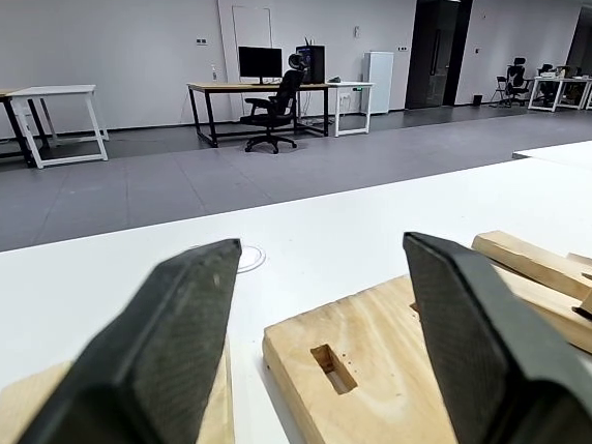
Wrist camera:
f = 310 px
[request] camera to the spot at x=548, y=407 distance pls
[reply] 4.7 centimeters
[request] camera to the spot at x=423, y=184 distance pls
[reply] 57.3 centimeters
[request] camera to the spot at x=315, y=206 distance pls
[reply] 47.7 centimeters
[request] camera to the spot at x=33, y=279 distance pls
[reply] 31.5 centimeters
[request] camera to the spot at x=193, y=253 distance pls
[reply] 7.8 centimeters
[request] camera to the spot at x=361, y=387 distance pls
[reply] 17.1 centimeters
